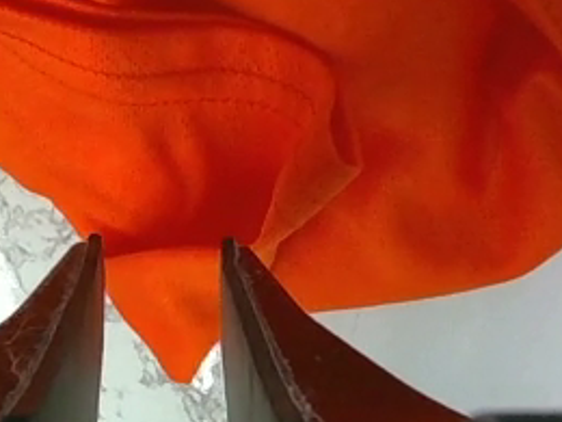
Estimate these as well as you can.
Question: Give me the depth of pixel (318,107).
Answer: Approximately 171 mm

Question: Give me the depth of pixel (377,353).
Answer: Approximately 250 mm

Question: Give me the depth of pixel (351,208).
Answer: Approximately 192 mm

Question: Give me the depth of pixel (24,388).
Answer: Approximately 84 mm

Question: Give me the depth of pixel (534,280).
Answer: Approximately 223 mm

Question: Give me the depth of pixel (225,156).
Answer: Approximately 195 mm

